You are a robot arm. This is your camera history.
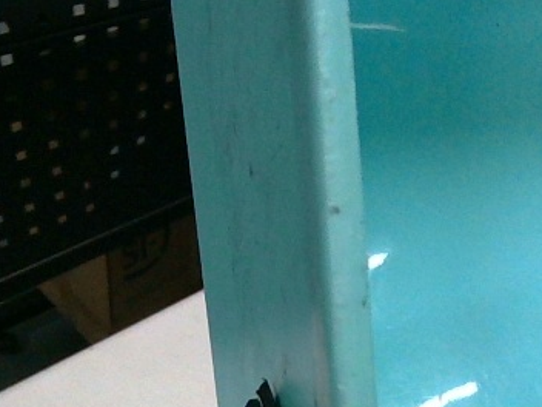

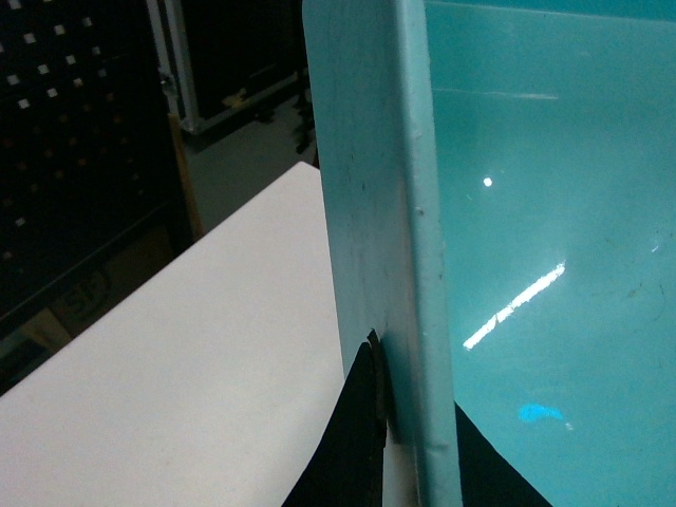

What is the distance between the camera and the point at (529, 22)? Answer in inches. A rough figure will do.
Approx. 6 inches
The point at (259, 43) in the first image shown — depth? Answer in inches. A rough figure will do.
Approx. 3 inches
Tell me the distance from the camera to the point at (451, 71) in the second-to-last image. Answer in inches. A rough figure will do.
Approx. 7 inches
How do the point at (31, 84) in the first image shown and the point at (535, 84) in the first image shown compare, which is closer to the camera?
The point at (535, 84) in the first image shown
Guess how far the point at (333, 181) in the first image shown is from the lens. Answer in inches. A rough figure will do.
Approx. 2 inches
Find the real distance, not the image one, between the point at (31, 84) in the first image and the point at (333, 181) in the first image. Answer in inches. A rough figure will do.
Approx. 23 inches
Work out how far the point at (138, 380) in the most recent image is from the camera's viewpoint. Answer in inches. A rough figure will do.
Approx. 16 inches
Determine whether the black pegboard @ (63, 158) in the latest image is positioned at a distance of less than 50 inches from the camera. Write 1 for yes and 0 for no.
1
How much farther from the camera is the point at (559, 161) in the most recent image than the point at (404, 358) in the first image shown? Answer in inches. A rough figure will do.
1 inch
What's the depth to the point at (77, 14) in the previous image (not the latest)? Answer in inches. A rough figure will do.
Approx. 23 inches
